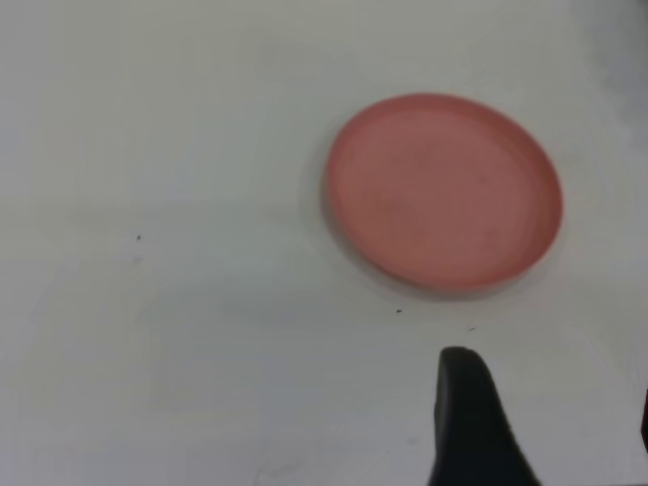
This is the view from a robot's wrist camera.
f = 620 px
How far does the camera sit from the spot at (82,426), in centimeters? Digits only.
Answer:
42.3
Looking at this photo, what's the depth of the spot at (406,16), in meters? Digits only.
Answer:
0.647
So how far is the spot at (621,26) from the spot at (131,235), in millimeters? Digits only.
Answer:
552
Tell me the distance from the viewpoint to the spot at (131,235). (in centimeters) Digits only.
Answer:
49.5
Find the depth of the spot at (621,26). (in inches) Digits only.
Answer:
26.5
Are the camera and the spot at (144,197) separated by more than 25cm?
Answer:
yep
